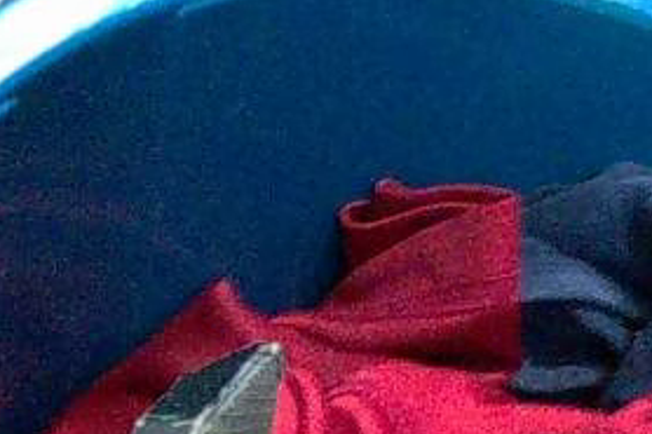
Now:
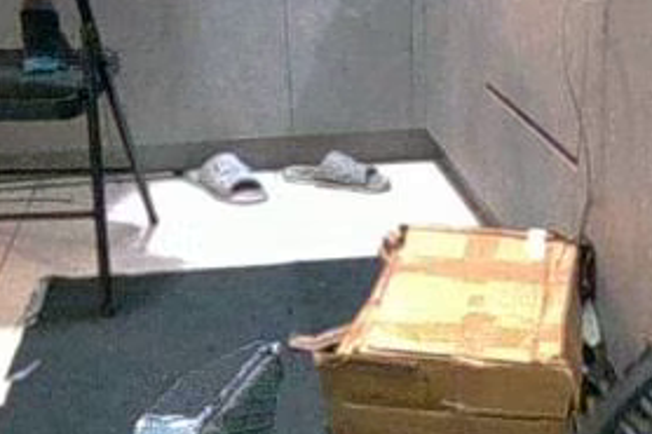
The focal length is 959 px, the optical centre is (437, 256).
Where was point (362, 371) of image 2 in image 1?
out of view
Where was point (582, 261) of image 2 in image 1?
out of view
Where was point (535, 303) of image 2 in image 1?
out of view
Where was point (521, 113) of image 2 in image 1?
out of view
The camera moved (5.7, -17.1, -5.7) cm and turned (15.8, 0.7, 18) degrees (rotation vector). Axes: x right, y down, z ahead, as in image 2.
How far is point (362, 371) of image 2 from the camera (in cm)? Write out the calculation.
Same point in image 1: out of view, so can't triangulate
Estimated depth ≈ 114.5 cm
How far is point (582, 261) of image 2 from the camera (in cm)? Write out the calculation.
Same point in image 1: out of view, so can't triangulate
Estimated depth ≈ 138.6 cm
